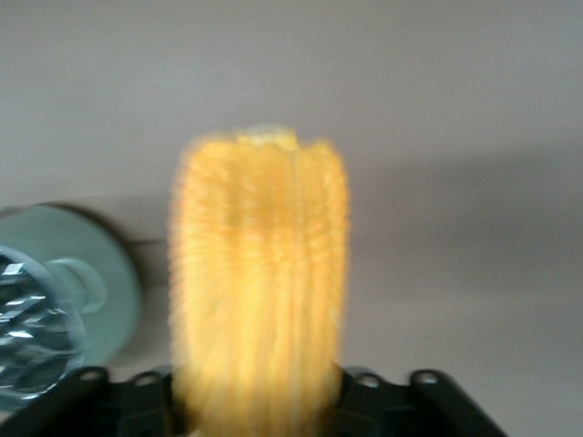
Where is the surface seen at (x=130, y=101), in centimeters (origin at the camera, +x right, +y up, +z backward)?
(-21.0, 15.3, -45.1)

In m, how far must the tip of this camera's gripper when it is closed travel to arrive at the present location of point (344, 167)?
0.313

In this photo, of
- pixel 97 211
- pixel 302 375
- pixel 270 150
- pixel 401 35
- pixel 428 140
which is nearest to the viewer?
pixel 302 375

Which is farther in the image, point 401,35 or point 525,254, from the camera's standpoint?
point 525,254

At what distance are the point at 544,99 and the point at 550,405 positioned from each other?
42.3 cm

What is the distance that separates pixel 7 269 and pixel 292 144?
0.403 m

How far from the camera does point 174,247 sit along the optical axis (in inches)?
19.76

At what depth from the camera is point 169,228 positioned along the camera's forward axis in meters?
0.496

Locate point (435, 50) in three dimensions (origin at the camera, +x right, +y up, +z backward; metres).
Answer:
(0.159, 0.189, -0.390)

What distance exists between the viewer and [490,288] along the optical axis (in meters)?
0.461

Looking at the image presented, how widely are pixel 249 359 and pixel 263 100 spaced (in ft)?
1.204

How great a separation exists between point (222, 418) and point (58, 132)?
504 mm

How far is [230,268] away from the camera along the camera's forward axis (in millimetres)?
128

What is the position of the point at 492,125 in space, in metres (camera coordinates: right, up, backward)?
(0.229, 0.110, -0.404)

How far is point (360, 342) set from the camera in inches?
20.04

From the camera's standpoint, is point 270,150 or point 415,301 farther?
point 415,301

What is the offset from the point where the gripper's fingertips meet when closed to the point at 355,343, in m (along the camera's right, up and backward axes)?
(0.101, -0.120, -0.347)

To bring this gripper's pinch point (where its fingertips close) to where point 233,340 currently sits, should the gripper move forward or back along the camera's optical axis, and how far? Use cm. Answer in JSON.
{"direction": "back", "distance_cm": 4.3}

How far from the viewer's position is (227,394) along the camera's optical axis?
11.3 cm

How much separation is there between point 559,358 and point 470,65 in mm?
407

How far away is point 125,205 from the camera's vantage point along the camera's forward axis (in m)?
0.494

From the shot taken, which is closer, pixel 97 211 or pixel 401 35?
pixel 401 35

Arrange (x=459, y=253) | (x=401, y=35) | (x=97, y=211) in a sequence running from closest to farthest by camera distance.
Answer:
(x=401, y=35), (x=459, y=253), (x=97, y=211)

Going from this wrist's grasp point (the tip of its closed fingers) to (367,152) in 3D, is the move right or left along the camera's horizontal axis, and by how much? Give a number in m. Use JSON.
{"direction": "right", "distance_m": 0.101}

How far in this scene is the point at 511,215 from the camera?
430 millimetres

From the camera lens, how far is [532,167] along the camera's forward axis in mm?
411

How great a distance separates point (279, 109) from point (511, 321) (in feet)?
1.362
